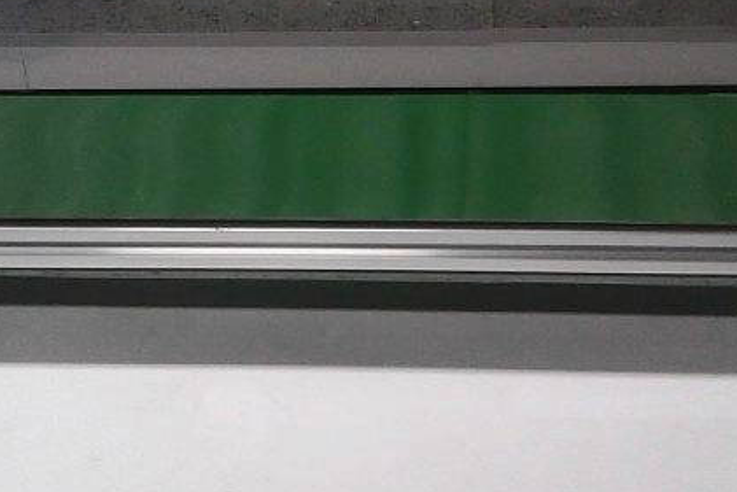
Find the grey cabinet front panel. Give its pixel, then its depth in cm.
(534, 60), 67.9 cm
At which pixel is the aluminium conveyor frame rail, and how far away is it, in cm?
(489, 251), 36.0 cm
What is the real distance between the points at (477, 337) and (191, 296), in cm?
14.2
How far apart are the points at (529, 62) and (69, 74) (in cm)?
37.0
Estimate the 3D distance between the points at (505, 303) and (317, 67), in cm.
33.0
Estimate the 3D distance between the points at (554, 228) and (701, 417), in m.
0.09
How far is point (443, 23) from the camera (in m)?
0.66
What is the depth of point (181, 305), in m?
0.42
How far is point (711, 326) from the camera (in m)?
0.40
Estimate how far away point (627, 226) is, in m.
0.35
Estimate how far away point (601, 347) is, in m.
0.39
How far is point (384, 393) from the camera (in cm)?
36.3
